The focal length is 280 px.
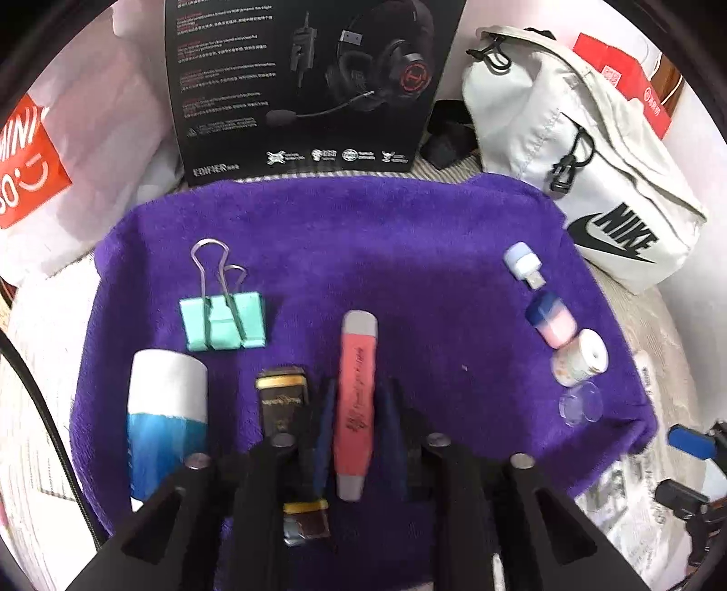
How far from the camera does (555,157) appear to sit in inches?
6.35

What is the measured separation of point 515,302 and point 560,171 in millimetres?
123

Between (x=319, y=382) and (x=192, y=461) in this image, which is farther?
(x=319, y=382)

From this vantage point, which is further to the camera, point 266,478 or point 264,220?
point 264,220

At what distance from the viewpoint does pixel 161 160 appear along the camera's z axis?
159 millimetres

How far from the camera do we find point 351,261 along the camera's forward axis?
16.8 centimetres

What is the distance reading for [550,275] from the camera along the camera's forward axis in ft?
0.642

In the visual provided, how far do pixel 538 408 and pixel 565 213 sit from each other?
0.171 metres

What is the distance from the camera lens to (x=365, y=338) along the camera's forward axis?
0.431ft

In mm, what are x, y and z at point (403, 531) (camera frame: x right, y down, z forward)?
(20, 99, 99)

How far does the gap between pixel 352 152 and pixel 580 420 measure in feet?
0.903

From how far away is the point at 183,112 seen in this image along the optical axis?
132 mm

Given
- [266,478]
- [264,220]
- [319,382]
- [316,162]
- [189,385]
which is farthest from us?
[316,162]

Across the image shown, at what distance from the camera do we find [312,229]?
0.168 metres

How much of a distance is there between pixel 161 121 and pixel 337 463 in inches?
10.06

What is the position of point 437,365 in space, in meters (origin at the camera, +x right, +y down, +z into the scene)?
(0.042, 0.026, 0.144)

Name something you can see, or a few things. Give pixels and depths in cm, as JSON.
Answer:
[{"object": "mint binder clip", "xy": [223, 318], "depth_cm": 12.3}, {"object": "blue-and-white tube", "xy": [166, 418], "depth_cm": 8.0}, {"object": "pink pen", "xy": [356, 400], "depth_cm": 11.6}, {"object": "purple towel", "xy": [364, 237], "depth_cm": 17.7}, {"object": "black-and-gold tube", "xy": [284, 409], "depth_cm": 11.2}]

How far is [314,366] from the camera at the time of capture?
0.437 ft
